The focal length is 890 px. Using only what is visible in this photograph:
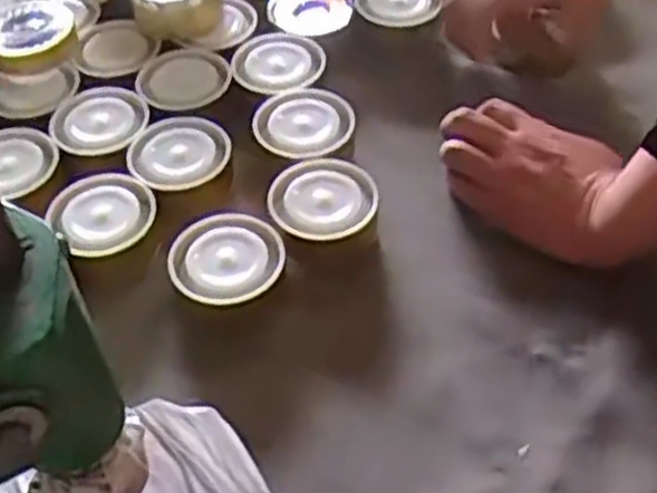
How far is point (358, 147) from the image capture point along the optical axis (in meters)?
0.605

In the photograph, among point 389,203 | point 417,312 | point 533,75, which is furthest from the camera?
point 533,75

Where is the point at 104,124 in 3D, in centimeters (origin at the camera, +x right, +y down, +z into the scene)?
(-15.6, -8.5, 61.3)

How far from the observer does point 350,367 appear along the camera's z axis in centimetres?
50.5

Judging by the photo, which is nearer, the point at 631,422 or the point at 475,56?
the point at 631,422

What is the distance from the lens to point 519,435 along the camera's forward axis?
1.562ft

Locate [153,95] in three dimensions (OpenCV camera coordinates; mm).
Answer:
(-125, -108, 632)

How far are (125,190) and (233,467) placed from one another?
0.701 feet

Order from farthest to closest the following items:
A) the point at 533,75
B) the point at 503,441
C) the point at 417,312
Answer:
the point at 533,75 → the point at 417,312 → the point at 503,441

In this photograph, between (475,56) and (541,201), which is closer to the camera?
(541,201)

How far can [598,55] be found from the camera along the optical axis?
2.258ft

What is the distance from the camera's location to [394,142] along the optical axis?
24.43 inches

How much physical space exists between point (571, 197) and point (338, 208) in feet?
0.465

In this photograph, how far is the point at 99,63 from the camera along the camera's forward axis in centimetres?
66.4

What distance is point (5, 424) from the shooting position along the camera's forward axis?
0.288 m

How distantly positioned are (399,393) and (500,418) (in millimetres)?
56

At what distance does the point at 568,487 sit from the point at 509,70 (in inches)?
13.59

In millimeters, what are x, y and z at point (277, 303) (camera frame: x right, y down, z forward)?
(-31, 34, 528)

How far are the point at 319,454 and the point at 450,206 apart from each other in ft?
0.665

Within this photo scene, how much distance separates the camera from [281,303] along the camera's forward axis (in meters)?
0.527

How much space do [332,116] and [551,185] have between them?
0.155 metres

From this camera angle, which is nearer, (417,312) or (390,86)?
(417,312)

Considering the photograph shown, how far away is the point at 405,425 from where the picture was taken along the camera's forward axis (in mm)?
487
